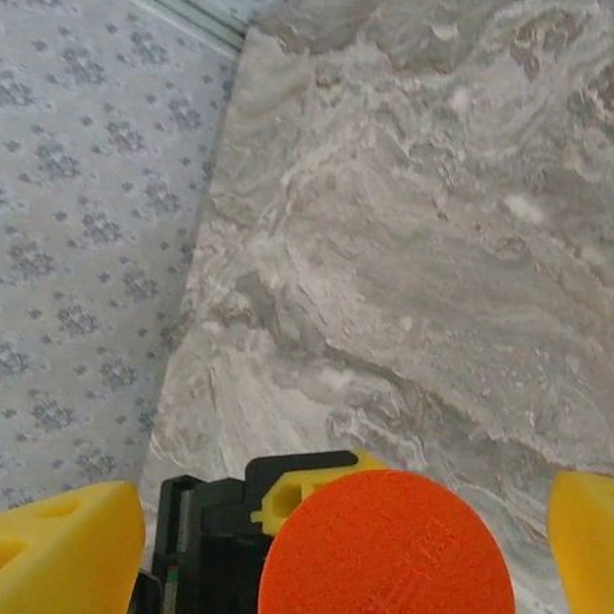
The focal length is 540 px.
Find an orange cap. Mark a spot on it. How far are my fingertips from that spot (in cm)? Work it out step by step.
Where the fingertips would meet: pixel (344, 503), depth: about 9.3 cm
Orange cap: pixel (384, 550), depth: about 10.6 cm
Forward = object depth - fingertip depth = 10.6 - 9.3 = 1.3 cm
Right of the fingertips: about 0.8 cm
Down from the fingertips: about 1.4 cm
Distance = sqrt(forward^2 + right^2 + down^2) = sqrt(1.3^2 + 0.8^2 + 1.4^2) = 2.1 cm
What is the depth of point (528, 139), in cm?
35.4
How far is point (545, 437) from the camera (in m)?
0.31
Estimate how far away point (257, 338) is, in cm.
53.1
